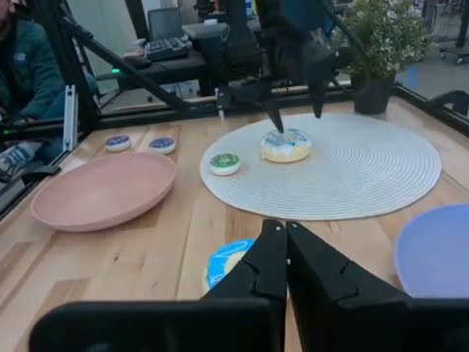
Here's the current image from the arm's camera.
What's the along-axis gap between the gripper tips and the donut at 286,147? Estimated 15.4 inches.
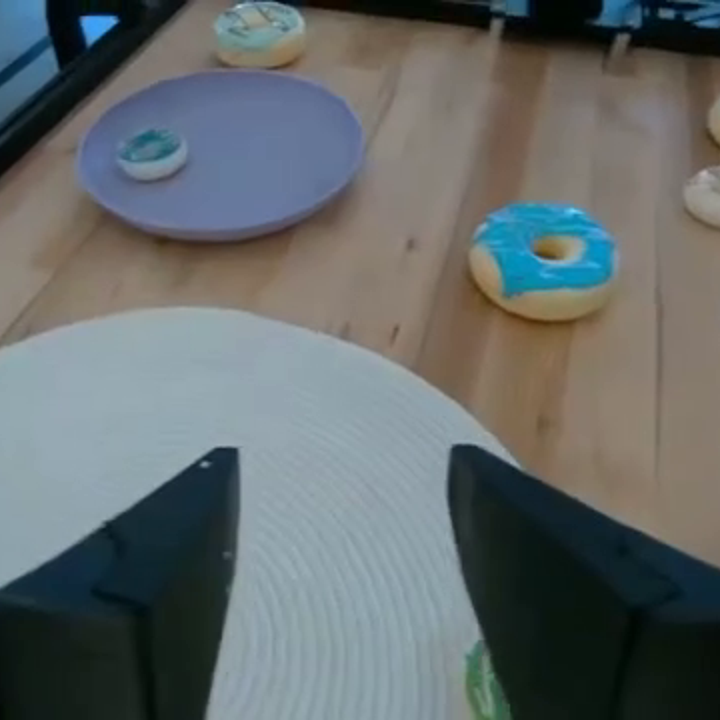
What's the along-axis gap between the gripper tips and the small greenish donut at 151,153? Estimated 14.8 inches.
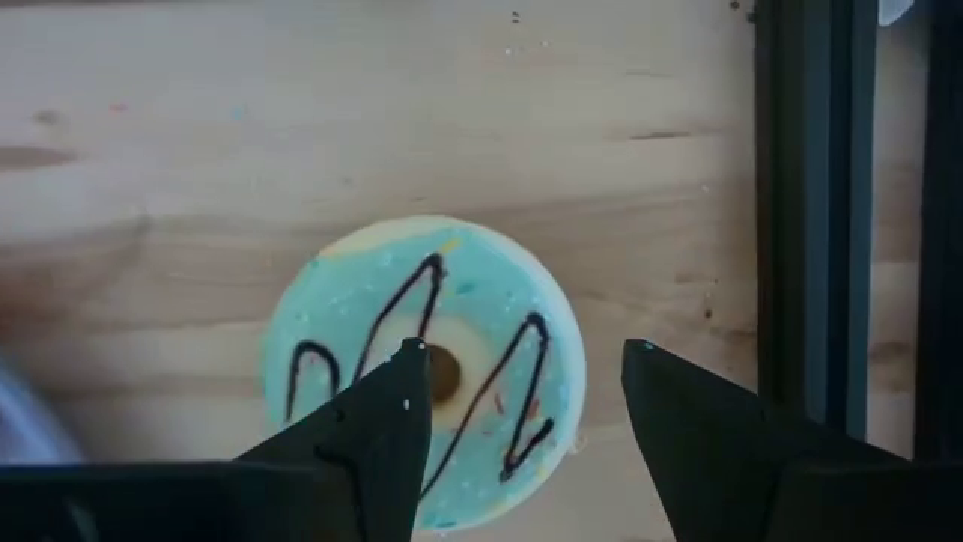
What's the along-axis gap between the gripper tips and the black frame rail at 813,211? Estimated 1.5 inches.
